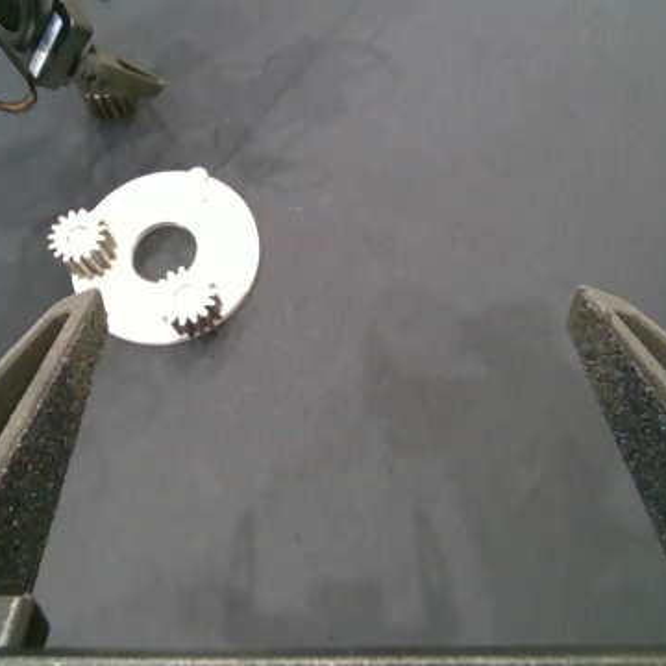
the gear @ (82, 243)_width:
5.0 cm.
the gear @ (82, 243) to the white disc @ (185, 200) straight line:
8.1 cm.
